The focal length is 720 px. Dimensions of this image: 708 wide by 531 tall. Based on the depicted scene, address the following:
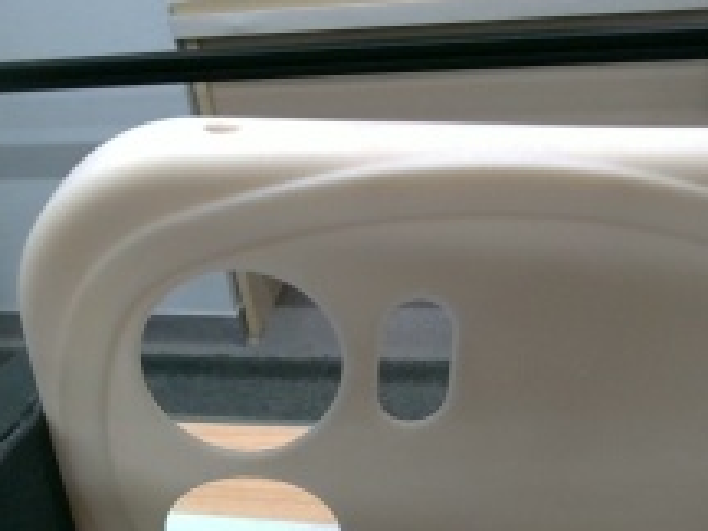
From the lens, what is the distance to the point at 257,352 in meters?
1.631

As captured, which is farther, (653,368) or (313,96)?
(313,96)

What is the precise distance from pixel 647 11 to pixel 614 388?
1.236m

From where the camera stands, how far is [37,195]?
155.2cm

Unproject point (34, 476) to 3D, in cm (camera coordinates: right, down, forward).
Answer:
(-3.1, 2.1, 6.9)

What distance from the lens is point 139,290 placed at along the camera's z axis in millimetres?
65

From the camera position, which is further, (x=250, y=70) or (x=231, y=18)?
(x=231, y=18)

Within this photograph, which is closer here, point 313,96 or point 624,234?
point 624,234

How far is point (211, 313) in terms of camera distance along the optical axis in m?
1.663

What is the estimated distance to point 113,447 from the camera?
0.071 m

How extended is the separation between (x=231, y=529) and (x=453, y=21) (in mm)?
993

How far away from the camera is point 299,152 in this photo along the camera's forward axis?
0.063 metres

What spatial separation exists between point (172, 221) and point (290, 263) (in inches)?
0.43

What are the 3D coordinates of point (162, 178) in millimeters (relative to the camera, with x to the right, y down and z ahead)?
(-17, -7, 62)

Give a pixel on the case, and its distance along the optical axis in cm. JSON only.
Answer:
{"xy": [467, 450], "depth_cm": 7.0}

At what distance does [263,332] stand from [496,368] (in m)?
1.652

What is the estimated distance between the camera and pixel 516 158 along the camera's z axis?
0.061m

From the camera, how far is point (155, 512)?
0.074m
